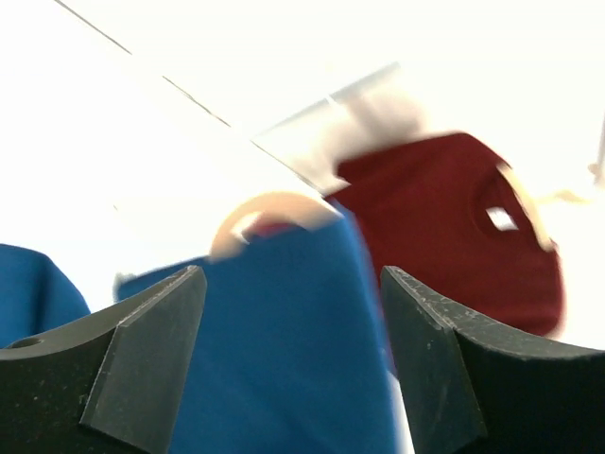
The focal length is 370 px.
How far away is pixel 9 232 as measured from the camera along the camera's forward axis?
304mm

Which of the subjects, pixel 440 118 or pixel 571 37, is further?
pixel 440 118

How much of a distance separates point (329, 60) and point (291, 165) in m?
0.286

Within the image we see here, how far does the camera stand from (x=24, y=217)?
31.7 centimetres

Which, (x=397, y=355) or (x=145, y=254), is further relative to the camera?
(x=145, y=254)

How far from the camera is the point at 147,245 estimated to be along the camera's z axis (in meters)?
0.414

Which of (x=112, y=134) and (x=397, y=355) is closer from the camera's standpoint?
(x=397, y=355)

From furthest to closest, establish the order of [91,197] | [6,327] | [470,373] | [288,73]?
[288,73], [91,197], [6,327], [470,373]

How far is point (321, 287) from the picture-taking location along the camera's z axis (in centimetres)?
18.2

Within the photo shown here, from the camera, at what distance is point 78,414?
6.8 cm

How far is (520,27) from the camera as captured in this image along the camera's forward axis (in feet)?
1.932

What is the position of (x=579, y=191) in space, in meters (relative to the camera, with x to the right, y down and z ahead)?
(0.431, -0.064, 0.573)

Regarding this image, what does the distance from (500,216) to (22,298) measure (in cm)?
65.2

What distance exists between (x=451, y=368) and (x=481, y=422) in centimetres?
1.4

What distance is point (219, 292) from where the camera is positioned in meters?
0.200

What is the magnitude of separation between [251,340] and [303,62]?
49.4 cm

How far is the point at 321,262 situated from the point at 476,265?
512 millimetres

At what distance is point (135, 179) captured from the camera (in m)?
0.430

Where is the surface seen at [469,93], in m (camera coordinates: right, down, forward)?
(0.317, -0.269, 0.709)

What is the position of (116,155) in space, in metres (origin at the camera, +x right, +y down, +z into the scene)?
(-0.214, -0.087, 0.418)

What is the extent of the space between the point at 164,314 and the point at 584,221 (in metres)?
0.835

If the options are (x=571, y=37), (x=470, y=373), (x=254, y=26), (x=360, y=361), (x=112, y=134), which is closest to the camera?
(x=470, y=373)

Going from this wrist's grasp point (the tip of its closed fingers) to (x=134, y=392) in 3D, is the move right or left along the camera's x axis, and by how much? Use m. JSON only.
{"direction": "left", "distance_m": 0.036}

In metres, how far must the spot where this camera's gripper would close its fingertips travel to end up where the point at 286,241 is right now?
0.037

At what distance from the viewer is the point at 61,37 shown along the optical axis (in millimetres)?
406

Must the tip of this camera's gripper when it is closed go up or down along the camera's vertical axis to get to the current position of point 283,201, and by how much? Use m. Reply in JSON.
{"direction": "up", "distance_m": 0.031}

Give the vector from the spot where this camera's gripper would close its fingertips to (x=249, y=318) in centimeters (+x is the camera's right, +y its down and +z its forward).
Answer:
(-2.4, 3.0, 4.8)
